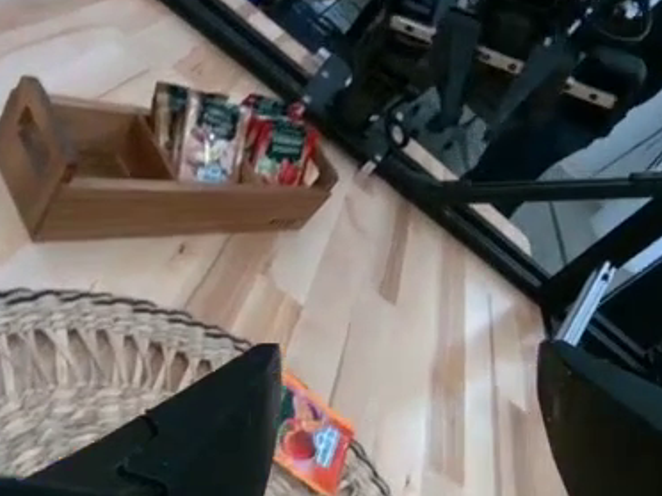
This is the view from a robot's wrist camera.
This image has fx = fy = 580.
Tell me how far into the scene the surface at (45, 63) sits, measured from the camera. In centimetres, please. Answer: 46.5 cm.
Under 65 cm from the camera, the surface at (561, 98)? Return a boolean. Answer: True
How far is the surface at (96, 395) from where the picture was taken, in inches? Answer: 11.9 in.
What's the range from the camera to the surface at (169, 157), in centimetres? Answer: 40.0 cm.
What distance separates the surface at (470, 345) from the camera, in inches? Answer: 23.2 in.
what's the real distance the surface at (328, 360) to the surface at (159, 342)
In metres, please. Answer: 0.139 m.
